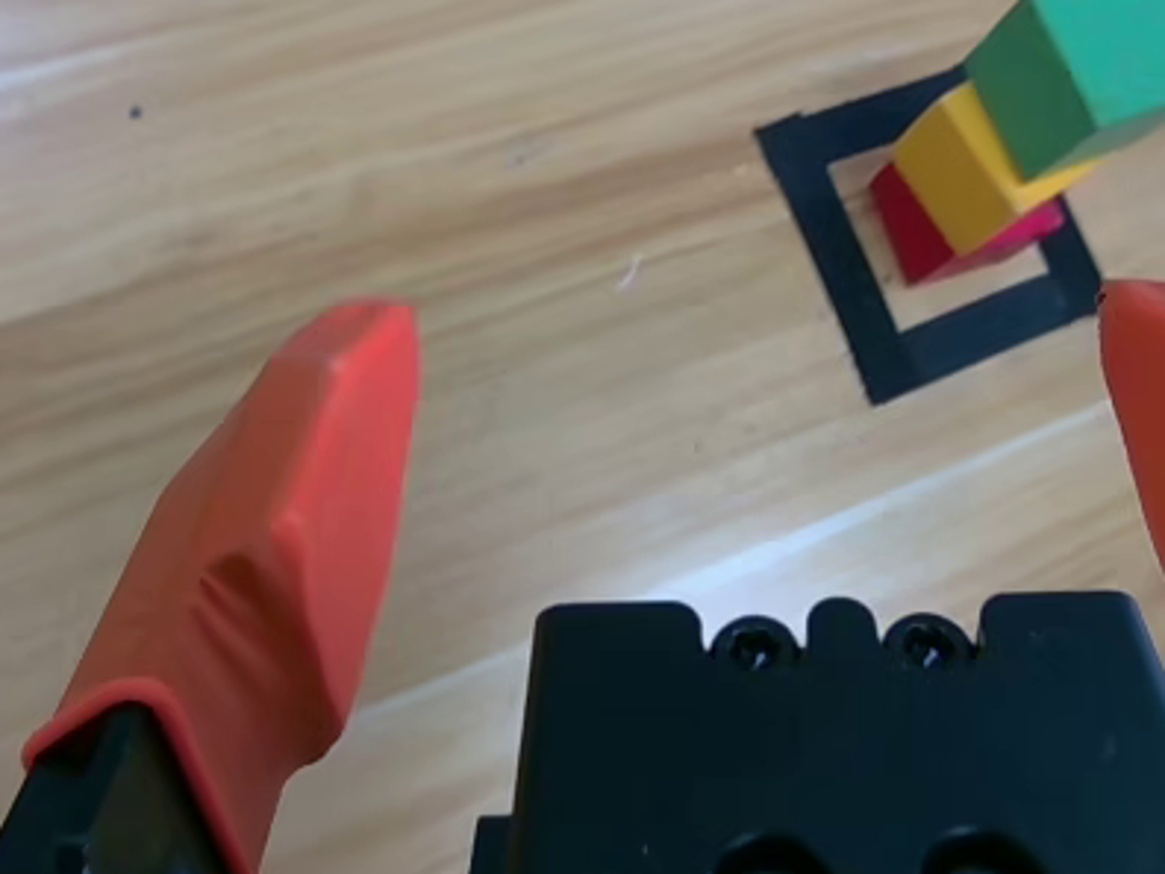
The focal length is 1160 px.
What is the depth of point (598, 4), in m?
0.404
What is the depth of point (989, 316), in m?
0.399
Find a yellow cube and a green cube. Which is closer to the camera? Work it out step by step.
Yellow cube: pixel (951, 157), depth ≈ 33.6 cm
Green cube: pixel (1095, 54), depth ≈ 29.6 cm
Depths: 29.6 < 33.6
Closer to the camera: green cube
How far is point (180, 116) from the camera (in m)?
0.364
